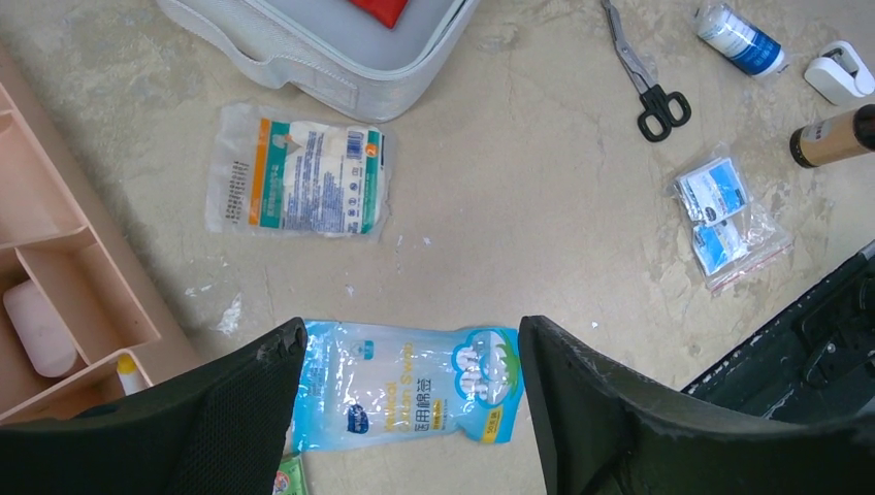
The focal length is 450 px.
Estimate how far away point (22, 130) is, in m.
0.265
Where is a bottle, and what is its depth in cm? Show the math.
Position in the image: (837, 139)
Opposite edges: (830, 118), (841, 159)
Apparent span = √((841 - 830)² + (159 - 118)²) = 42 px
Actual span ≈ 4.1 cm
Distance = focal length · actual span / apparent span = 450 · 4.1 / 42 = 43.9 cm
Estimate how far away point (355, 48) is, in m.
0.344
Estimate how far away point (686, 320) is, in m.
0.412
